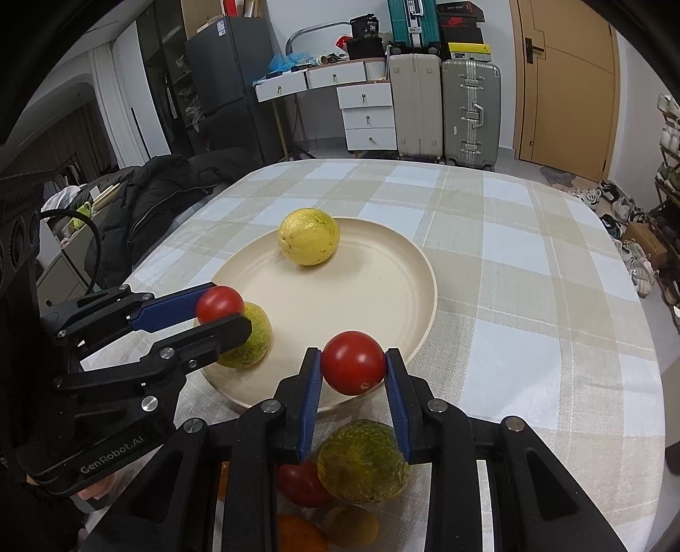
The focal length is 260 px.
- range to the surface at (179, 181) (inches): 24.3
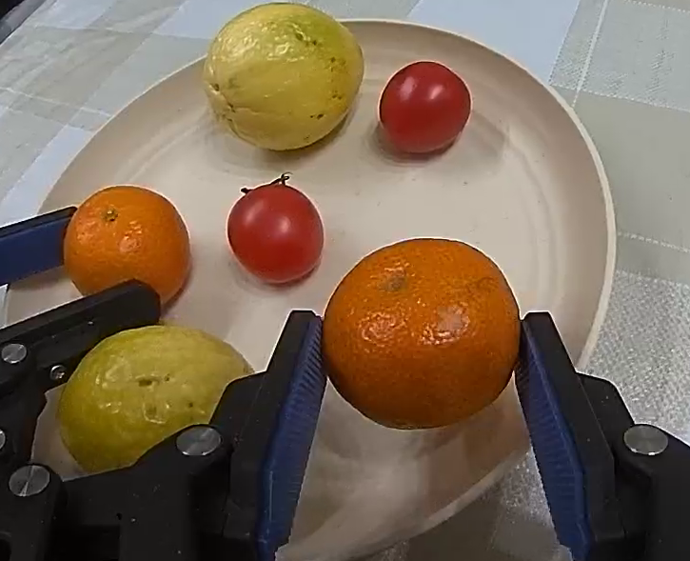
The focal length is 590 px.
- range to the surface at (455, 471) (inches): 5.3
